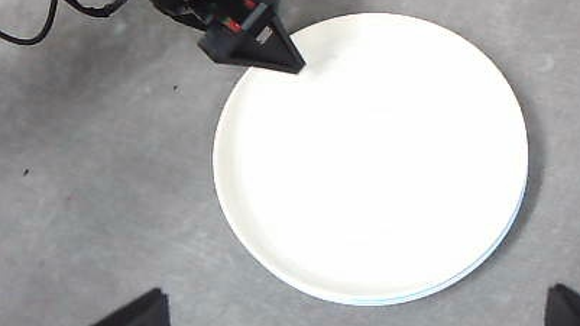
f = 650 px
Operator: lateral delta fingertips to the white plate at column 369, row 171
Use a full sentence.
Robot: Taken left-right from the claw, the white plate is located 0.008 m to the right.
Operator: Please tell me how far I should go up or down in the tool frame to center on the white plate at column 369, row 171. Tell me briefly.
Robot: It's 0.101 m down in the gripper's frame.
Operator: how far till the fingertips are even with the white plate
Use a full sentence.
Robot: Along the tool axis, the white plate sits beyond the tool tip by 0.303 m.
